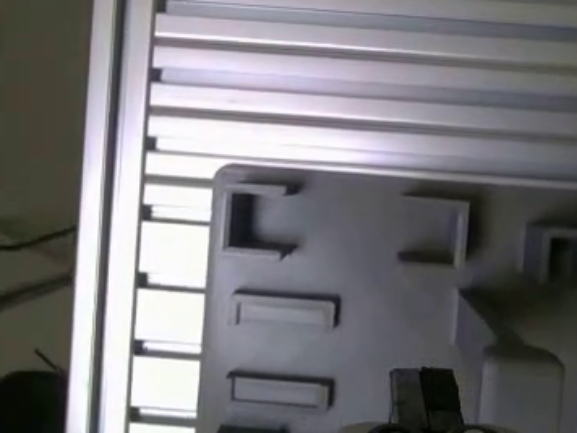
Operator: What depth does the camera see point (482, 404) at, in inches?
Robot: Roughly 8.8 inches from the viewpoint.
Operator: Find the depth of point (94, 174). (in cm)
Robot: Approximately 38.5 centimeters.
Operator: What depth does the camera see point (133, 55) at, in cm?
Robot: 37.9 centimeters from the camera.
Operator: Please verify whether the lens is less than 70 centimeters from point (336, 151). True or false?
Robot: true
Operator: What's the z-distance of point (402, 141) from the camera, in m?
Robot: Its depth is about 0.360 meters.
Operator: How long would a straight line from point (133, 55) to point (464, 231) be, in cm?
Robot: About 21.3 centimeters apart.
